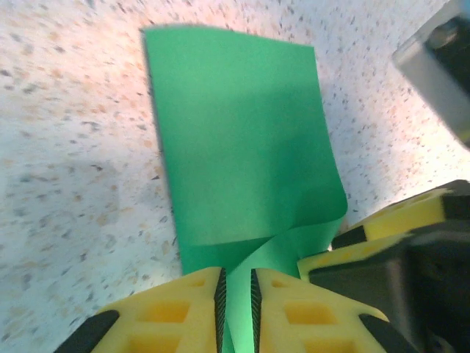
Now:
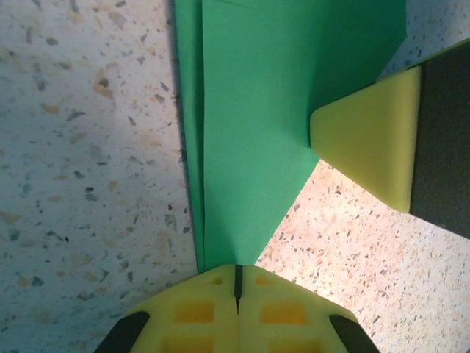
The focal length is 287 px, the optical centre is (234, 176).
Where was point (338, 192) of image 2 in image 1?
hidden
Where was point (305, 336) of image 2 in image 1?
on the gripper
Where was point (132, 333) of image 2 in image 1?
on the gripper
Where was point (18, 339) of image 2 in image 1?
out of view
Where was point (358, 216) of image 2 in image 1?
hidden
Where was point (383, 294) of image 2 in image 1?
out of view
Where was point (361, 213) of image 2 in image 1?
hidden
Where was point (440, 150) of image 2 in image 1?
out of view
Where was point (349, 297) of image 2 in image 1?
out of view
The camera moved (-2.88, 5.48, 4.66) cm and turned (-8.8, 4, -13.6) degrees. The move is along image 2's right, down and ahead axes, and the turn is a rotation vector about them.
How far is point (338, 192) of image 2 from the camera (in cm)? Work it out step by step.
In image 1: hidden, so can't triangulate
Depth by eye ≈ 11.6 cm
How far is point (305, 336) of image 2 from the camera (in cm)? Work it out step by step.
In image 1: it moves with the camera, so can't triangulate
Depth by eye ≈ 5.7 cm
